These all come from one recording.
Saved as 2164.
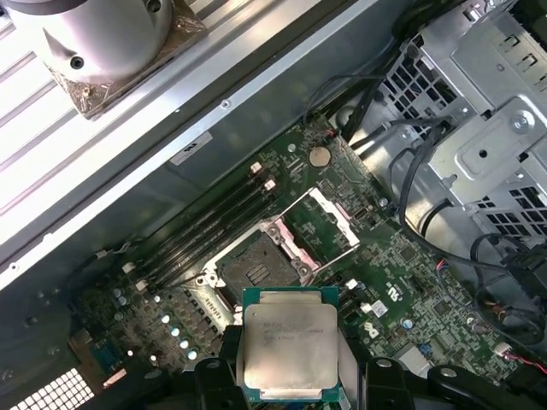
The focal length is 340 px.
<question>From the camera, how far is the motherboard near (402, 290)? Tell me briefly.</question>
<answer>31.4 centimetres from the camera.</answer>
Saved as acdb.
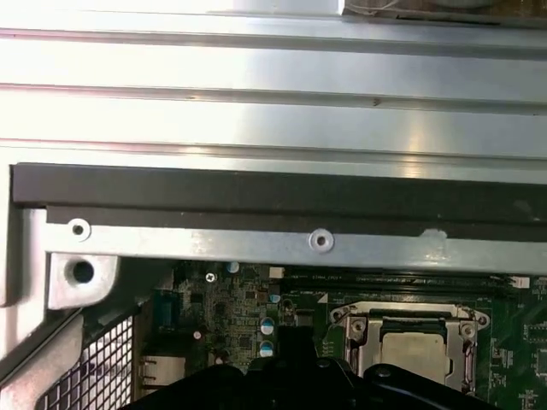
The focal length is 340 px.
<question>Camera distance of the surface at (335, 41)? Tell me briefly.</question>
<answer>Approximately 24.2 centimetres.</answer>
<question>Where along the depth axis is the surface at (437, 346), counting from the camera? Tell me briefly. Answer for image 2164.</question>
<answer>Around 31.0 centimetres.</answer>
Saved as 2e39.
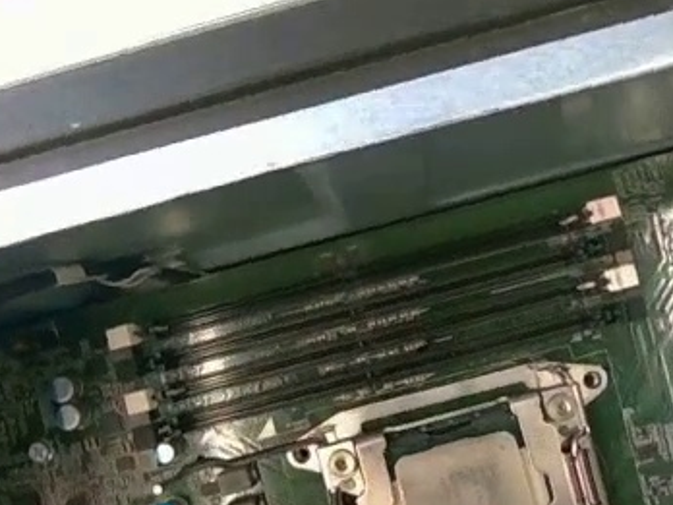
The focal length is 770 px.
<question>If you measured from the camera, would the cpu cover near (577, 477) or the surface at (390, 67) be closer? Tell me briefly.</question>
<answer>The surface at (390, 67), it seems.</answer>
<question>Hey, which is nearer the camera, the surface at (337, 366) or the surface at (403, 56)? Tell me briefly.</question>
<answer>Going with the surface at (403, 56).</answer>
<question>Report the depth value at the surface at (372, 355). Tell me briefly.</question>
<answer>Approximately 23.9 centimetres.</answer>
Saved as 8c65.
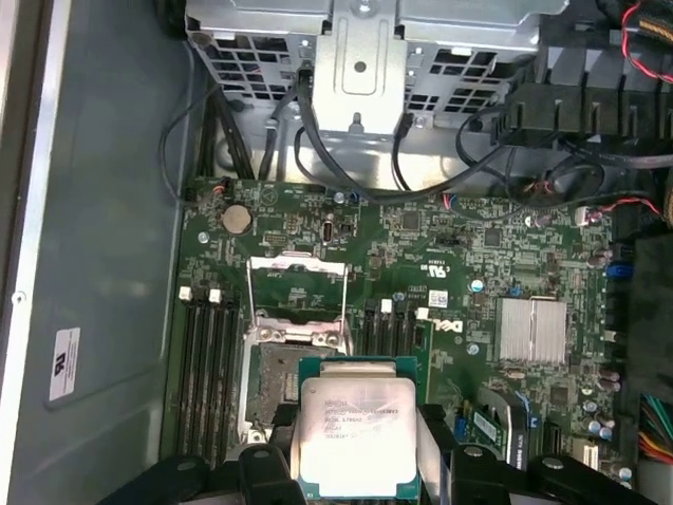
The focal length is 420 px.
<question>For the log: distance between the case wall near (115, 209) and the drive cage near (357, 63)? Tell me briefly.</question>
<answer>Around 14.7 centimetres, point to point.</answer>
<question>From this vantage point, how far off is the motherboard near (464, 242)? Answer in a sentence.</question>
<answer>I'd say 29.6 centimetres.</answer>
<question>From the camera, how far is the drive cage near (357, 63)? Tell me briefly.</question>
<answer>22.3 centimetres or so.</answer>
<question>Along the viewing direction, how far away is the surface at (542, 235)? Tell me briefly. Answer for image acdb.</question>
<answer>6.9 centimetres, roughly.</answer>
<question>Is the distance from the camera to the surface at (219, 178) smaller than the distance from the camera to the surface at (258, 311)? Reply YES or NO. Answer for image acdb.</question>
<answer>YES</answer>
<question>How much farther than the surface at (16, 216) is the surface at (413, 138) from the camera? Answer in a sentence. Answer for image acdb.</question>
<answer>It's 17.2 centimetres farther away.</answer>
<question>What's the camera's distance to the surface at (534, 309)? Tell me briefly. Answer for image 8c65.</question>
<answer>About 28.4 centimetres.</answer>
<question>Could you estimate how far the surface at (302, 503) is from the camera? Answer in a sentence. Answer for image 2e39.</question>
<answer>It's 23.8 centimetres away.</answer>
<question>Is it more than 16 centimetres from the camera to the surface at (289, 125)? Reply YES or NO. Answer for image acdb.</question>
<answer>YES</answer>
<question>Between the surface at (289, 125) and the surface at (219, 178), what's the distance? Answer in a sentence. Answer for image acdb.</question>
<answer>It's about 18.2 centimetres.</answer>
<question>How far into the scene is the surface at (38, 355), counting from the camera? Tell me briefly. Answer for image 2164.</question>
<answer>Approximately 23.6 centimetres.</answer>
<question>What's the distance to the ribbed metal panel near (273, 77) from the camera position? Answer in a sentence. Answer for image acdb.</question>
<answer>It's roughly 24.1 centimetres from the lens.</answer>
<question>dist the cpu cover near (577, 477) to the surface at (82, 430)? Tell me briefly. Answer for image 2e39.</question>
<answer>Looks like 15.7 centimetres.</answer>
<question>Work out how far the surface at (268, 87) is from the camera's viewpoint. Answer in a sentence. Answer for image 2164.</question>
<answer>It's 18.8 centimetres away.</answer>
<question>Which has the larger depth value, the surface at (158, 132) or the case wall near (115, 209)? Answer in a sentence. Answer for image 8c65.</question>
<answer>The surface at (158, 132) is farther.</answer>
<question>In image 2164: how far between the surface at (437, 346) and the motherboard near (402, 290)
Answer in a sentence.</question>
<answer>I get 6.0 centimetres.</answer>
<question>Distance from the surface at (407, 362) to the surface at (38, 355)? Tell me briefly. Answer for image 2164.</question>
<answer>Looks like 29.5 centimetres.</answer>
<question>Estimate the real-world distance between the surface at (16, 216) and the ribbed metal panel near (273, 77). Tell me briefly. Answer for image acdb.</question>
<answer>Around 20.3 centimetres, point to point.</answer>
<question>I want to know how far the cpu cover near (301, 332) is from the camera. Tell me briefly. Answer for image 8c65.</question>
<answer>About 28.4 centimetres.</answer>
